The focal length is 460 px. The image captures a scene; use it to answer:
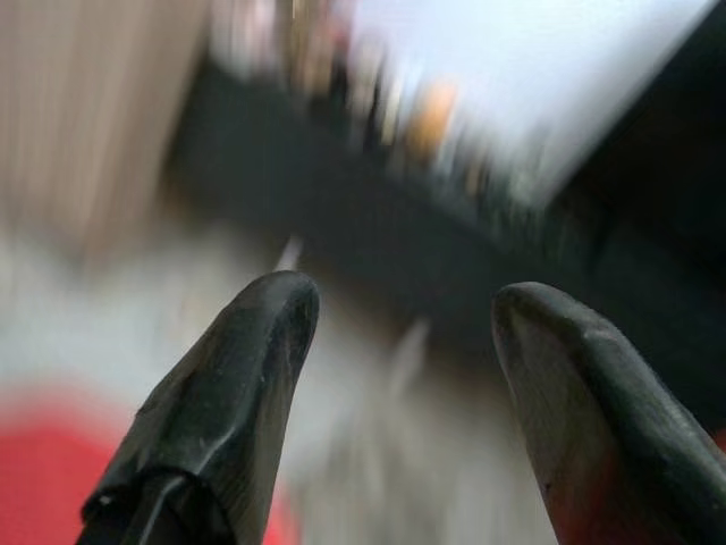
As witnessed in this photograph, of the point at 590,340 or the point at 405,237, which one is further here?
the point at 405,237

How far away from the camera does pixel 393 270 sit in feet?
3.347

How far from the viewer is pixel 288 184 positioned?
3.196 feet

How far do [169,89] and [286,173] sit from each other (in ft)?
0.900

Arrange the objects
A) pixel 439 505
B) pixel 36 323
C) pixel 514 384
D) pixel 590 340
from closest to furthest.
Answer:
1. pixel 590 340
2. pixel 514 384
3. pixel 36 323
4. pixel 439 505

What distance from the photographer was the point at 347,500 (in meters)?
0.887

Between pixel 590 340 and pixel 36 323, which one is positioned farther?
pixel 36 323

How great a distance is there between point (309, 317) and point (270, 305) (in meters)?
0.021

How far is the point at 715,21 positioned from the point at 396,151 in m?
0.671

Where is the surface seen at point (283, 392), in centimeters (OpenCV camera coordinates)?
(-1.3, 2.1, 7.7)

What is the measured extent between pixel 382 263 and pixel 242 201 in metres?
0.344

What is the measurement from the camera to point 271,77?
0.896 metres

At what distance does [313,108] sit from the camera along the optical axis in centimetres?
89.4

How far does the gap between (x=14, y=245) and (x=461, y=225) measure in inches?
34.94

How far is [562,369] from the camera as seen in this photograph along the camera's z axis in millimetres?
72

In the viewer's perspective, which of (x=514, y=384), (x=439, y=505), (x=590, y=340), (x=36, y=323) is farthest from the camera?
(x=439, y=505)

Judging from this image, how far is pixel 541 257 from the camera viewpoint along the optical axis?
3.037ft

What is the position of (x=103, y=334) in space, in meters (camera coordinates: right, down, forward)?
(-0.495, 0.122, 0.867)

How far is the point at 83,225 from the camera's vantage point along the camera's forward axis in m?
0.935

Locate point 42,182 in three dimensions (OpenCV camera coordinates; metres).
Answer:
(-0.643, -0.177, 0.908)

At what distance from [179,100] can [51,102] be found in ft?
0.739

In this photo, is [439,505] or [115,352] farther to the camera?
[439,505]

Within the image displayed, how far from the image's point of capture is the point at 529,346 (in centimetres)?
8.5
